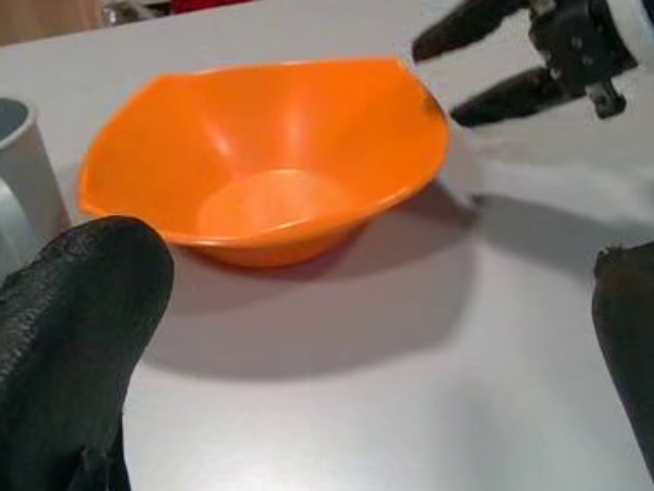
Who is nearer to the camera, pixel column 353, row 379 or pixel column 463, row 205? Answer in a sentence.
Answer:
Between pixel column 353, row 379 and pixel column 463, row 205, the one closer to the camera is pixel column 353, row 379.
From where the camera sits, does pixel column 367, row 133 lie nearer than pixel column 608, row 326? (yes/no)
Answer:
no
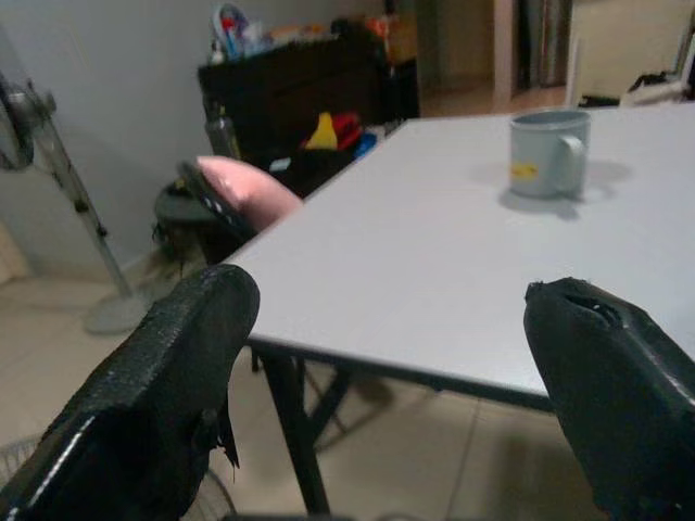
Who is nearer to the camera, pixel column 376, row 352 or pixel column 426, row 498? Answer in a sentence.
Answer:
Between pixel column 376, row 352 and pixel column 426, row 498, the one closer to the camera is pixel column 376, row 352.
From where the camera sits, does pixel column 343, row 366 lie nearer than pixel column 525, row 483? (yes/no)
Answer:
yes
